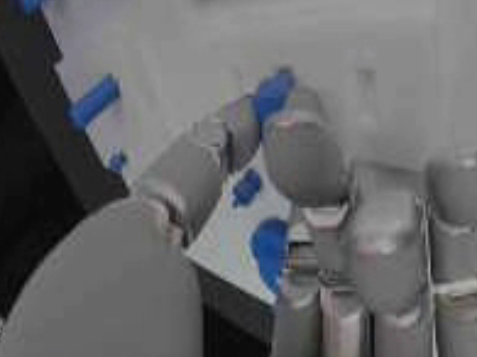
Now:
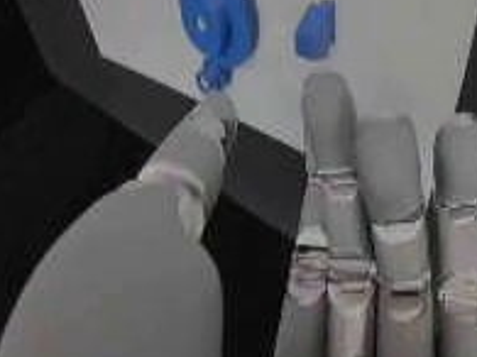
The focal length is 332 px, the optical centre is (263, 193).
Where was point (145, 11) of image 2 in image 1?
[215, 240]
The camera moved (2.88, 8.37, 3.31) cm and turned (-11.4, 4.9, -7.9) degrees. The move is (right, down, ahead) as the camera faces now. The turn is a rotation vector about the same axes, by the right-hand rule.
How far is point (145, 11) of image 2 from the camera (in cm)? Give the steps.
In image 1: (215, 240)
Lens distortion: too large to triangulate
Depth ~ 23.2 cm
